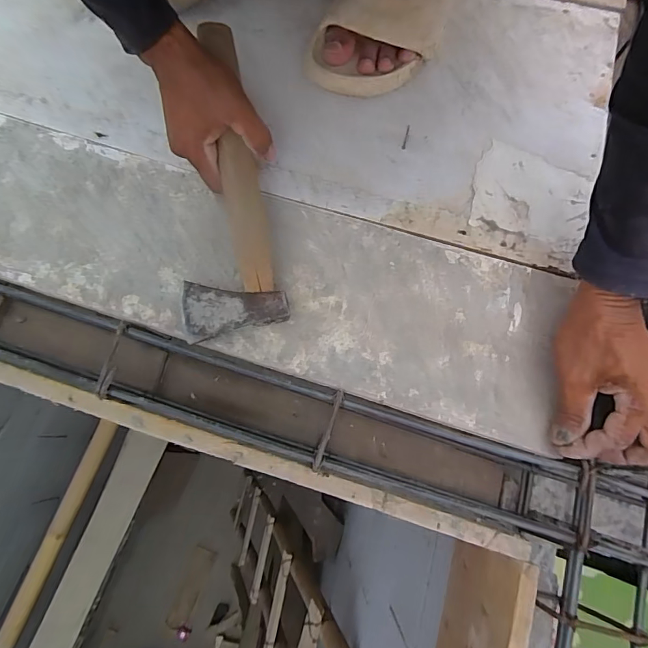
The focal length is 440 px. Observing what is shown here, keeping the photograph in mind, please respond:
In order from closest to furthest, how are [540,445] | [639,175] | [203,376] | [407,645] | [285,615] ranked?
[639,175] → [540,445] → [203,376] → [407,645] → [285,615]

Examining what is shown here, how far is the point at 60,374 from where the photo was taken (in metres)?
0.401

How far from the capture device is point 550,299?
0.428 m

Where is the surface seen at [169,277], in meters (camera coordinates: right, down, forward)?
(-0.153, -0.046, 0.434)

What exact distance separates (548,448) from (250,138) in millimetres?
395

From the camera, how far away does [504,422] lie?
0.397m

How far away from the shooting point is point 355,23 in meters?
0.463

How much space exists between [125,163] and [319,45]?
0.808ft

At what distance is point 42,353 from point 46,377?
105 millimetres

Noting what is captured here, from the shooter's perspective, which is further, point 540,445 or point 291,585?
point 291,585

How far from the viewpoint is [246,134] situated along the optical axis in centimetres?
41.4

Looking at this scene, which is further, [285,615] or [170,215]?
[285,615]

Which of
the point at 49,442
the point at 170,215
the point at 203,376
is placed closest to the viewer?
the point at 170,215

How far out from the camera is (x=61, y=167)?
0.459m

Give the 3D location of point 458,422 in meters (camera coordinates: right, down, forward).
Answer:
(0.122, 0.090, 0.398)

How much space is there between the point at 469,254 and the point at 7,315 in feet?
1.695

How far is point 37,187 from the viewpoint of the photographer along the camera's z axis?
1.483 ft

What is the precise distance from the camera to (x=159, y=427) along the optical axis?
1.315 feet

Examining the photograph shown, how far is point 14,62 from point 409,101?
444 millimetres

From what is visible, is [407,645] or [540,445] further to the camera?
[407,645]

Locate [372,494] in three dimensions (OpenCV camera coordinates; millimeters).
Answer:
(44, 153, 394)

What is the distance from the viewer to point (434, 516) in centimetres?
38.9

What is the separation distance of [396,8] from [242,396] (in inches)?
17.64
